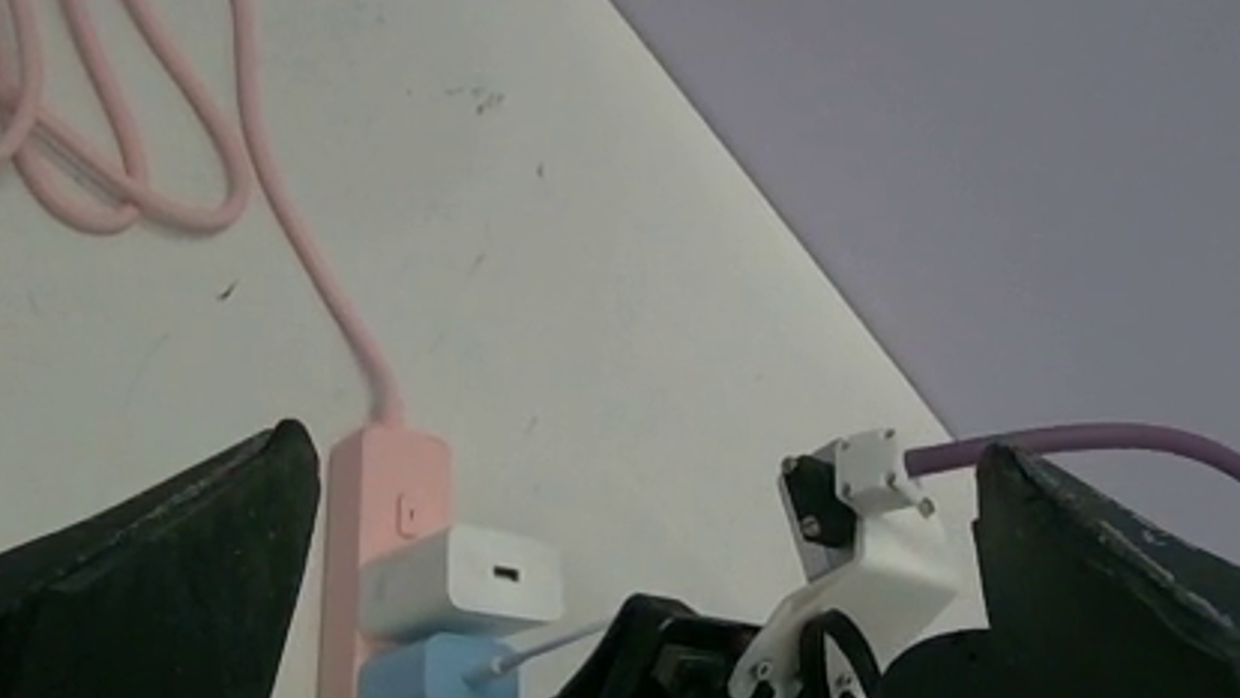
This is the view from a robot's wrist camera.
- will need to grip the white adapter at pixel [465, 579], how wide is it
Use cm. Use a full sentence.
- Edge to edge, the white adapter at pixel [465, 579] spans 3.7 centimeters.
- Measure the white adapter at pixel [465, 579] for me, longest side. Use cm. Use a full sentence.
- At full length, the white adapter at pixel [465, 579] measures close to 7.5 centimeters.
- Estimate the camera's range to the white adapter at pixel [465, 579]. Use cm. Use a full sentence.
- The camera depth at the white adapter at pixel [465, 579] is 41.5 centimeters.
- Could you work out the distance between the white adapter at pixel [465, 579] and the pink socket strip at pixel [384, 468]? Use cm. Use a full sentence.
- A string stretched from the white adapter at pixel [465, 579] to the pink socket strip at pixel [384, 468] would measure 8.2 centimeters.
